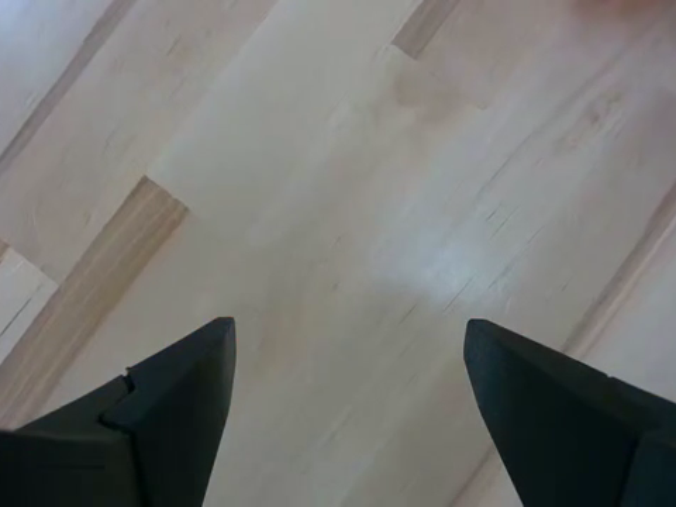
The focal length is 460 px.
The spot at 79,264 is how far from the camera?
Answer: 16.6 centimetres or so.
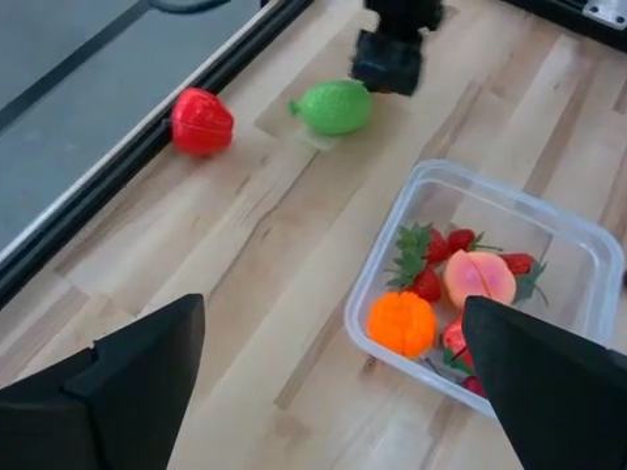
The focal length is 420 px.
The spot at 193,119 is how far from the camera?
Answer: 38.0 centimetres or so.
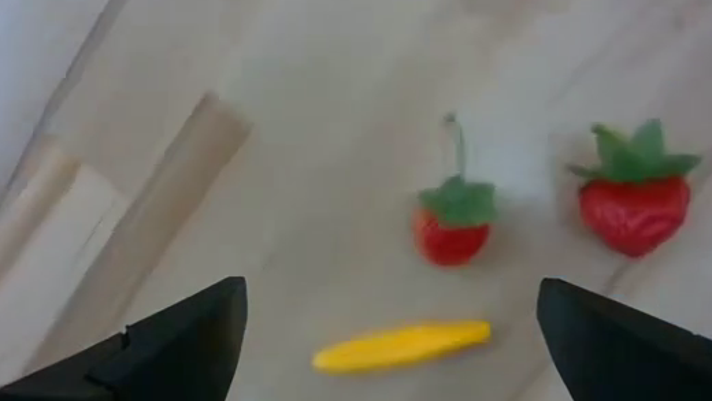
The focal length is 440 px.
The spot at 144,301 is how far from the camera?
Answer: 17.6 centimetres or so.
